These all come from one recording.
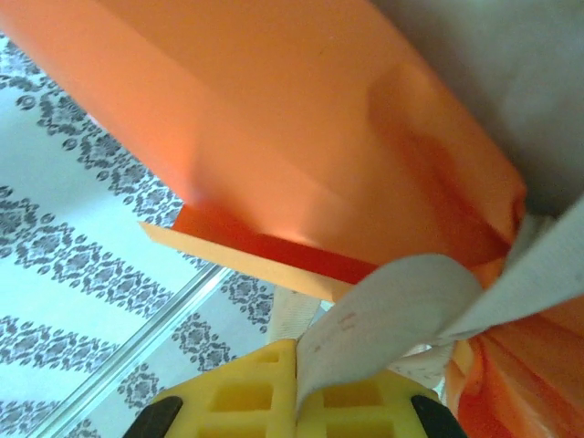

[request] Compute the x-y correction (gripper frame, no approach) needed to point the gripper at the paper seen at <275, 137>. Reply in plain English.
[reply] Aligning the claw with the paper seen at <275, 137> in the gripper frame takes 0.004 meters to the left and 0.057 meters up.
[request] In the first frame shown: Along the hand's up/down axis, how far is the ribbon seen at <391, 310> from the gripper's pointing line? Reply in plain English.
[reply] In the tool frame, the up-or-down offset from the tool line to the ribbon seen at <391, 310> is 0.029 meters up.
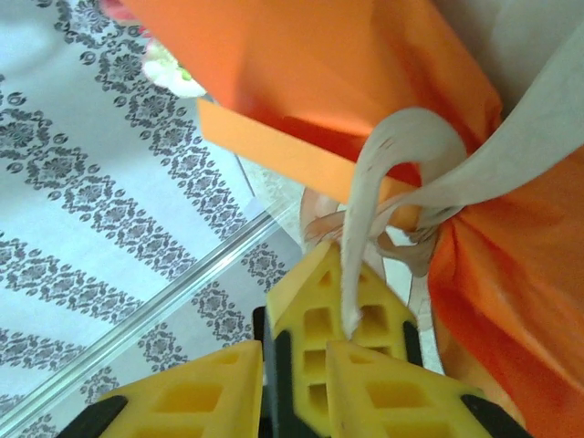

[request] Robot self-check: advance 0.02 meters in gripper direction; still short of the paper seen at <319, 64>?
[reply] Yes
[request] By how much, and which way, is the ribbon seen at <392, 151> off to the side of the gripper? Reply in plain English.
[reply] Centering the tool tip on the ribbon seen at <392, 151> calls for a sideways translation of 0.024 meters to the right.
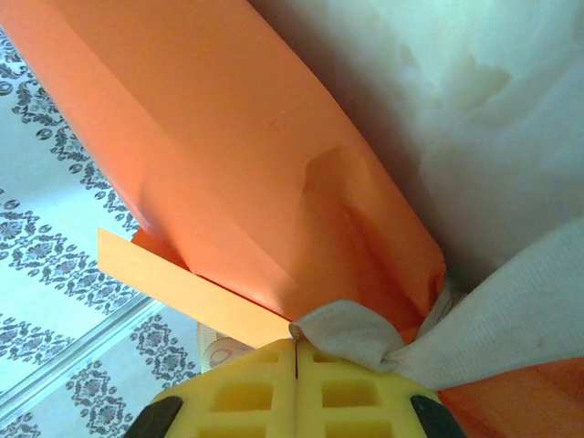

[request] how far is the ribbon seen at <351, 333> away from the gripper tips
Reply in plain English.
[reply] The ribbon seen at <351, 333> lies roughly 0.025 meters from the fingertips.
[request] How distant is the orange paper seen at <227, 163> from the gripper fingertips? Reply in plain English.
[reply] The distance from the fingertips to the orange paper seen at <227, 163> is 0.052 meters.
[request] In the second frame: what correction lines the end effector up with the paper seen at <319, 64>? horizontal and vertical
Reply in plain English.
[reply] The sideways and vertical offset from the gripper's axis to the paper seen at <319, 64> is 0.007 meters to the right and 0.069 meters up.
